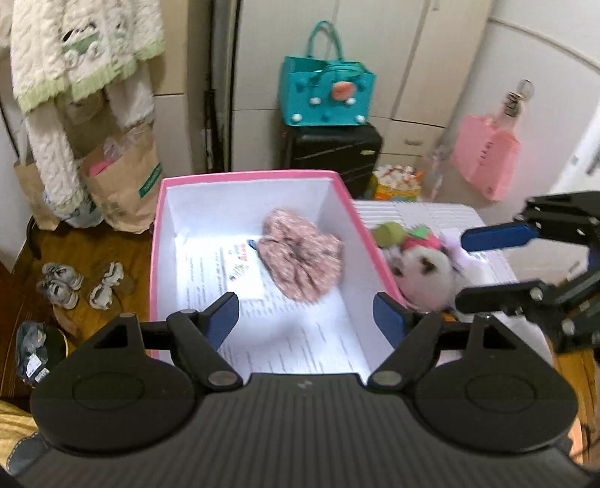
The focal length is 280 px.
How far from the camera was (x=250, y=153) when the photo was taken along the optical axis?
1.07m

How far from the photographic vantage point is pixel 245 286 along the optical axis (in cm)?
29.5

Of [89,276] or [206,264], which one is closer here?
[206,264]

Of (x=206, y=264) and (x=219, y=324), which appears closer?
(x=219, y=324)

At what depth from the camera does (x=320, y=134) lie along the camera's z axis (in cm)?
85.2

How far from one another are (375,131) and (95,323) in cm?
124.7

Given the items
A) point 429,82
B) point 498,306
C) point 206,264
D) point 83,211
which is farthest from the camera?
point 429,82

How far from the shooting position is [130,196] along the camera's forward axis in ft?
2.65

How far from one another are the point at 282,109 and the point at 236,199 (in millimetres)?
631

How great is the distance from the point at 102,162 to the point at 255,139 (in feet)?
1.92

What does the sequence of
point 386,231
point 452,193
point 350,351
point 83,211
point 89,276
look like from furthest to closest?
point 452,193 → point 89,276 → point 83,211 → point 386,231 → point 350,351

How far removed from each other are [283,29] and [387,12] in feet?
1.24

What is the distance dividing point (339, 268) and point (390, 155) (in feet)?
3.55

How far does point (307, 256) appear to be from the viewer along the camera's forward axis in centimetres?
32.0

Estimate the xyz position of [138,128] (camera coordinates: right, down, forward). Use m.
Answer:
(-0.593, -0.375, 0.840)

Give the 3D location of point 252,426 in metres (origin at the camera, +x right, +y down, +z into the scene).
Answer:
(-0.009, 0.034, 0.040)

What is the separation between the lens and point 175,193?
11.08 inches

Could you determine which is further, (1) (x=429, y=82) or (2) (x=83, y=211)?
(1) (x=429, y=82)

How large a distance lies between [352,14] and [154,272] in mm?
963

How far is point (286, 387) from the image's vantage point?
5.3 cm

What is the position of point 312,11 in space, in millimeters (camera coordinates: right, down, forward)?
(31, -704, 692)

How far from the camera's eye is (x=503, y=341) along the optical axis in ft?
0.21

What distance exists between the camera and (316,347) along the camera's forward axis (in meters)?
0.28
